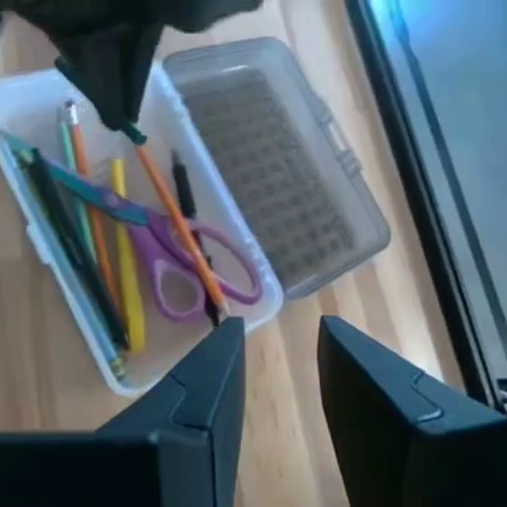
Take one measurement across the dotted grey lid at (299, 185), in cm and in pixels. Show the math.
True size ≈ 23.3 cm
Opposite edges: (222, 45), (346, 271)
Apparent size = √((346 - 222)² + (271 - 45)²) = 258 px
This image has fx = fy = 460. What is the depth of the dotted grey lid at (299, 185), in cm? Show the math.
Depth = focal length · true size / apparent size = 460 · 23.3 / 258 = 41.5 cm
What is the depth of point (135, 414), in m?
0.062
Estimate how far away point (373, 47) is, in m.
0.497
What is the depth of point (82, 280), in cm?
29.8
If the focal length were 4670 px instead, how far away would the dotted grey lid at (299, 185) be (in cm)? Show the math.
Depth = focal length · true size / apparent size = 4670 · 23.3 / 258 = 421.7 cm
